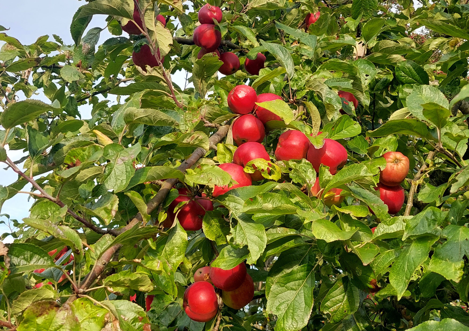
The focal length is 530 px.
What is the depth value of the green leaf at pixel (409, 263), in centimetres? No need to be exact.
Roughly 92 centimetres

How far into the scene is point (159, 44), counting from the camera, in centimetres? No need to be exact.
Roughly 126 centimetres

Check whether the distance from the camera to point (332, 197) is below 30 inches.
No

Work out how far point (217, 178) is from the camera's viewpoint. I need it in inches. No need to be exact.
Roughly 41 inches

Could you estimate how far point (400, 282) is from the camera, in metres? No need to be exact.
Roughly 0.92 metres

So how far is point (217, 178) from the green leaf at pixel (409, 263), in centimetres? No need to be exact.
Roughly 39 centimetres

